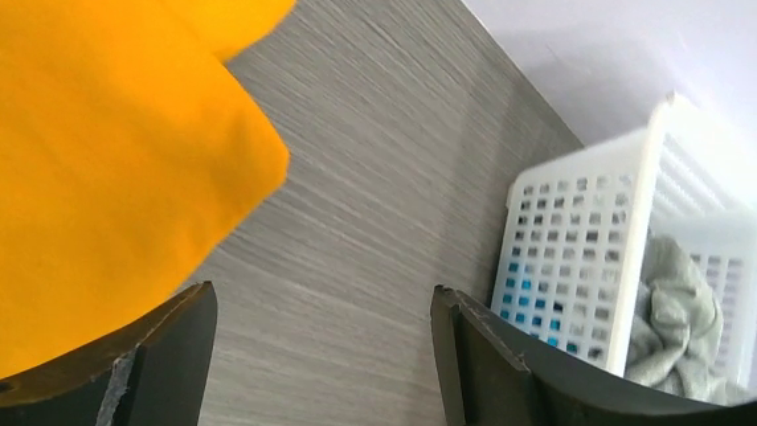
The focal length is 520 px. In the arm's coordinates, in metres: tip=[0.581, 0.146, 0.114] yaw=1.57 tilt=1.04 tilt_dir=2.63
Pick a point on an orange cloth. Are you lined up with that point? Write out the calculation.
Orange cloth: at (90, 150)
Where the gripper would land if it went straight down: (194, 277)
Error right in the image ≈ -0.041 m
Error up in the image ≈ 0.049 m
Image right, in the arm's axes = (cos(yaw), sin(yaw)) = (cos(1.57), sin(1.57)) = (0.001, 1.000)
Image up, in the arm's axes = (-sin(yaw), cos(yaw)) = (-1.000, 0.001)
Move = error right × image right + error up × image up = -0.041 × (0.001, 1.000) + 0.049 × (-1.000, 0.001) = (-0.049, -0.041) m
Target = tip + move = (0.581, 0.146) + (-0.049, -0.041) = (0.532, 0.105) m
Length of the move = √((-0.049)² + (-0.041)²) = 0.064 m
Lined up (within 0.02 m)? 0.064 ≥ 0.02, so no
